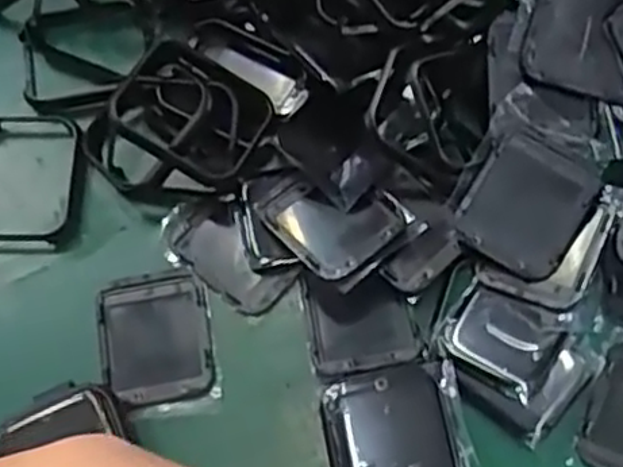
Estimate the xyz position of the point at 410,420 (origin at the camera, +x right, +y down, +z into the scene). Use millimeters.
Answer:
(27, 52, 234)

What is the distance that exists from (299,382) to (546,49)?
0.406ft

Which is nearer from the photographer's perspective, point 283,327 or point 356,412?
point 356,412

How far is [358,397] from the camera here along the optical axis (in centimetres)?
23.6

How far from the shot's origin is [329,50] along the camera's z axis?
28.8cm

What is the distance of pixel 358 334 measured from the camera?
0.262m

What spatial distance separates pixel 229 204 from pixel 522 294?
0.321 feet

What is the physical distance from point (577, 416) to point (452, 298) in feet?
0.164

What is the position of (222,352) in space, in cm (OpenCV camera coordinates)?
(-2.7, 3.6, 26.2)

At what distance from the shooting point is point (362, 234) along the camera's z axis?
257mm

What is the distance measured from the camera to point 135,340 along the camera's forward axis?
0.265 m

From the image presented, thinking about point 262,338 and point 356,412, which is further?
point 262,338

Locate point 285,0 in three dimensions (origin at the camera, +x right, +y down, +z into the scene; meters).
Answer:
(-0.008, -0.076, 0.282)

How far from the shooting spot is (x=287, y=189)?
0.885ft

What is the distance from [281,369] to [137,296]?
5.1 centimetres

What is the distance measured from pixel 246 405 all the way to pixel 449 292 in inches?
2.75

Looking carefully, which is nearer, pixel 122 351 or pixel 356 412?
pixel 356 412

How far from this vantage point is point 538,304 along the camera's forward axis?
0.815ft

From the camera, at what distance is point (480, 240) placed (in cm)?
25.2

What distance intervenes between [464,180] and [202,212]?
0.085 metres

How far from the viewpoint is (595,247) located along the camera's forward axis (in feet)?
0.813
